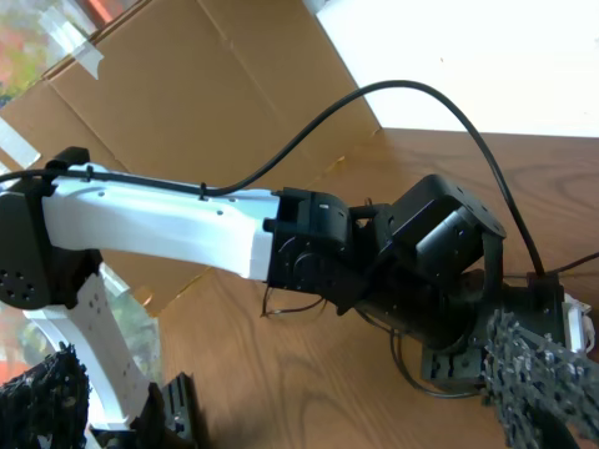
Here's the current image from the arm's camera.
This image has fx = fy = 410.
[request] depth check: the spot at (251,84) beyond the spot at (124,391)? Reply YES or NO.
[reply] YES
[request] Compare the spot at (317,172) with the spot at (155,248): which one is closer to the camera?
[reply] the spot at (155,248)
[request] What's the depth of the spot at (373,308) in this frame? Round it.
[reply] approximately 13 inches
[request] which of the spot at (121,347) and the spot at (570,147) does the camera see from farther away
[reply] the spot at (570,147)
